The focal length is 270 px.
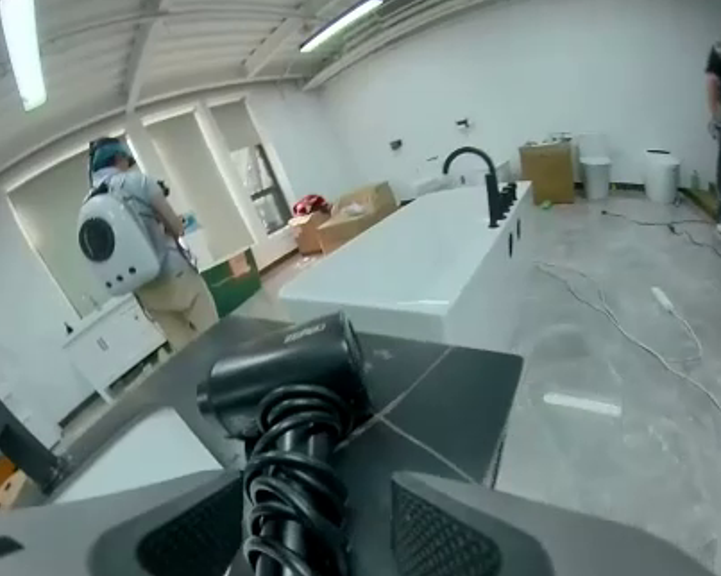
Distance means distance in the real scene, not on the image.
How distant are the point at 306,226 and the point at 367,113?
7.797ft

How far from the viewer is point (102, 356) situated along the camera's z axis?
1894 mm

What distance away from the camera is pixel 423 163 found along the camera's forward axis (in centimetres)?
421.9

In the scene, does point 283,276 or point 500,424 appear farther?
point 283,276

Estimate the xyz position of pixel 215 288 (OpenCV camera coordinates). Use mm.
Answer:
(-1673, -36, 2871)

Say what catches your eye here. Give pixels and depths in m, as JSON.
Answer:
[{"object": "hair dryer", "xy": [285, 371], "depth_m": 0.126}]

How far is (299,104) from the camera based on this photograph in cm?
434.0

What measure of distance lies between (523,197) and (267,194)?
151.00 inches

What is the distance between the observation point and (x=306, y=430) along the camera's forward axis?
11.3 centimetres

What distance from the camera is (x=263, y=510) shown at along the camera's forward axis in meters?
0.079

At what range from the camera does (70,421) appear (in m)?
1.697

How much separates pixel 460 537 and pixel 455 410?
12.3 centimetres

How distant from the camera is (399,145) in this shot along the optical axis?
14.235 ft

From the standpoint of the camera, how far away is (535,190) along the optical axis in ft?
10.067

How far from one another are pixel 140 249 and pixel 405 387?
1182 millimetres

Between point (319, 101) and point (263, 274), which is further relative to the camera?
point (319, 101)

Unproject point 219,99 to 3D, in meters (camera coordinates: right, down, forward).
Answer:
(-1.909, -2.874, 3.340)

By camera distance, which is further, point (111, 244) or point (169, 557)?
point (111, 244)
